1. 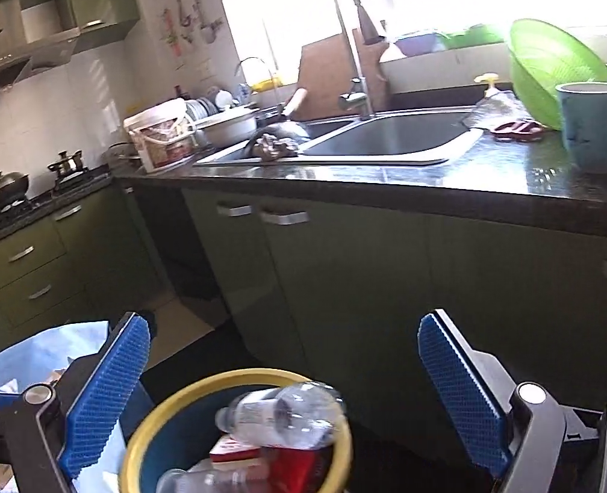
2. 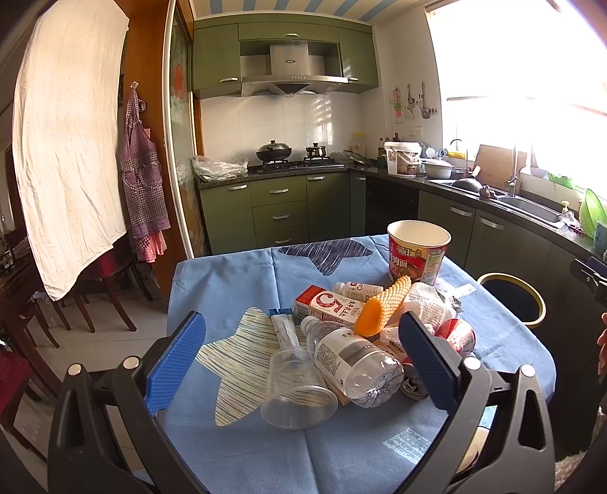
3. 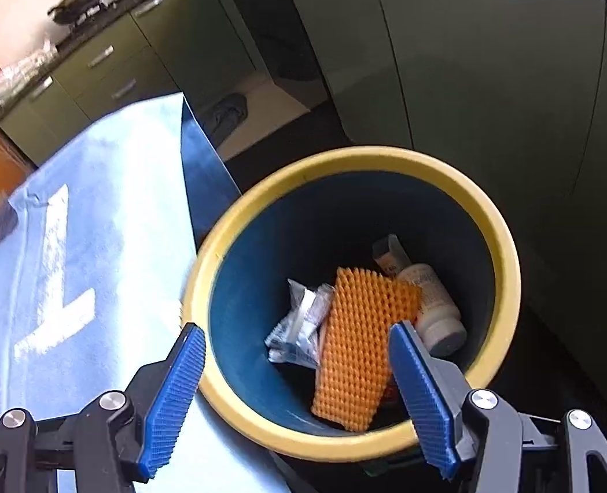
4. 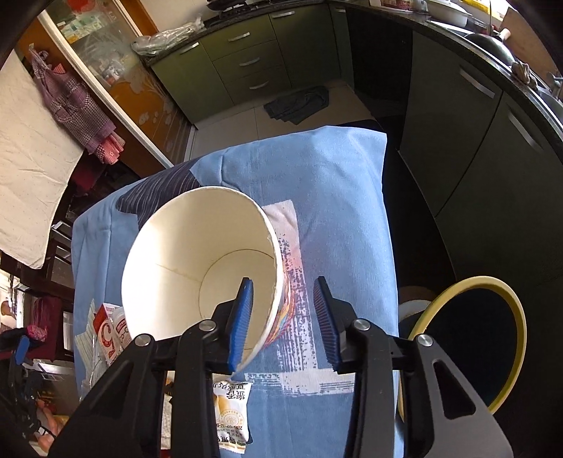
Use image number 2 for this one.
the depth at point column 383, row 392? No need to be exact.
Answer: 19 cm
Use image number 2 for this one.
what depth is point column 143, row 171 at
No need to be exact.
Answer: 100 cm
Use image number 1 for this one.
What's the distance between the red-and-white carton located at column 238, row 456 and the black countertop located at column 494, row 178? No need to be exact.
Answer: 40 cm
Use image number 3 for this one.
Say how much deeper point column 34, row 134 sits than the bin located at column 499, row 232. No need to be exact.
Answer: 116 cm
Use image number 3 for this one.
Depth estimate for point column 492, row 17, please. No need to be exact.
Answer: 32 cm
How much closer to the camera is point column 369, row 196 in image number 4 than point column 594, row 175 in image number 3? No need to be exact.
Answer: 11 cm
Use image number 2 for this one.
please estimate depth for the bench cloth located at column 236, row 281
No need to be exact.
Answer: 49 cm
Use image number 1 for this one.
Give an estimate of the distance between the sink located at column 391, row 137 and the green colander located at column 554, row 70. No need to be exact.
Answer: 50 cm
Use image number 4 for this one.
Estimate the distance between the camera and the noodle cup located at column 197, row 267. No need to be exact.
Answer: 20 cm
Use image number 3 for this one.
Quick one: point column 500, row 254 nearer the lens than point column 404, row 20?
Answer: yes
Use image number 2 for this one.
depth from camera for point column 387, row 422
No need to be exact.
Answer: 20 cm
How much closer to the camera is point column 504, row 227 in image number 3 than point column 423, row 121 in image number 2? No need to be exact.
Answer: 133 cm
